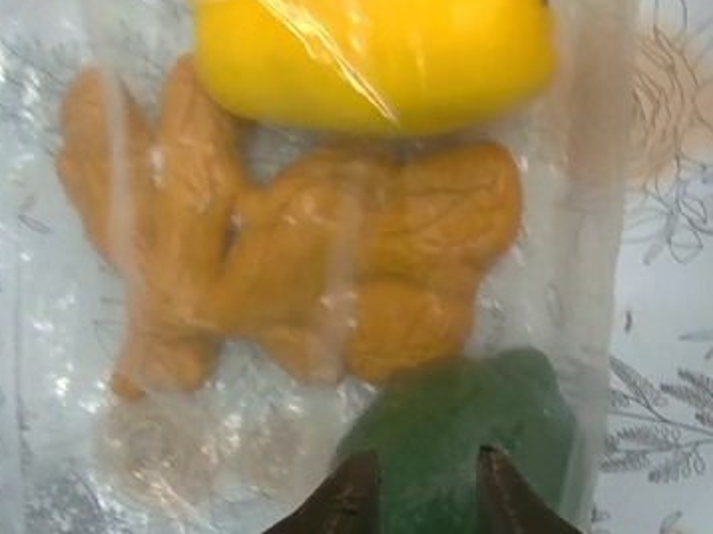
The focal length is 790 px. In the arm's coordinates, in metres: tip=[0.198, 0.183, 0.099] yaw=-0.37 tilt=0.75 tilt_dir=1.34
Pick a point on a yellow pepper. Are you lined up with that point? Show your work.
Yellow pepper: pixel (367, 8)
Spot straight below the gripper: (445, 431)
Offset right in the picture ≈ -0.013 m
Offset up in the picture ≈ 0.088 m
Picture right, in the arm's axes = (cos(yaw), sin(yaw)) = (cos(-0.37), sin(-0.37)) = (0.932, -0.362)
Picture up, in the arm's axes = (-sin(yaw), cos(yaw)) = (0.362, 0.932)
Move = offset right * picture right + offset up * picture up = -0.013 * (0.932, -0.362) + 0.088 * (0.362, 0.932) = (0.020, 0.087) m
Goal = tip + move = (0.198, 0.183) + (0.020, 0.087) = (0.218, 0.270) m
Distance to move = sqrt(0.020^2 + 0.087^2) = 0.089 m
Lined up (within 0.02 m)? 0.089 >= 0.02, so no
